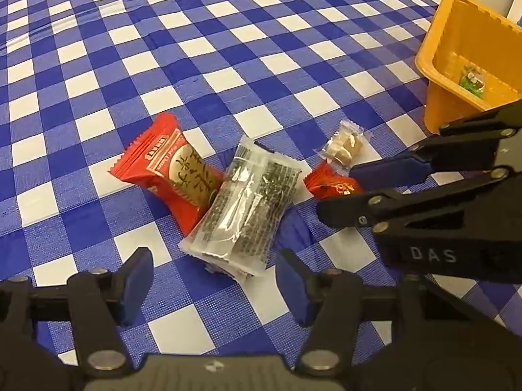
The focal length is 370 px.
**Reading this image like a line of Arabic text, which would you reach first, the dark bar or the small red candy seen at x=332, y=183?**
the small red candy

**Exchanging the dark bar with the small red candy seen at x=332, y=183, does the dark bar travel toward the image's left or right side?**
right

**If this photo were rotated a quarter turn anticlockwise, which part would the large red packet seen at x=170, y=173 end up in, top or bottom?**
bottom

